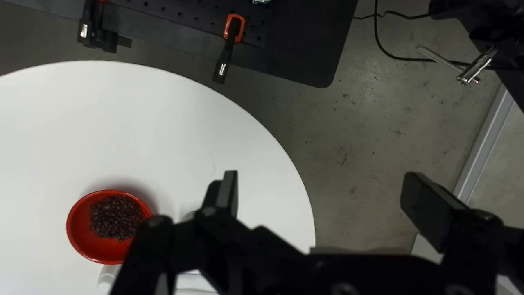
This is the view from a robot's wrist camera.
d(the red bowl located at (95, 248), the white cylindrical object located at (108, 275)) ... 6.2 cm
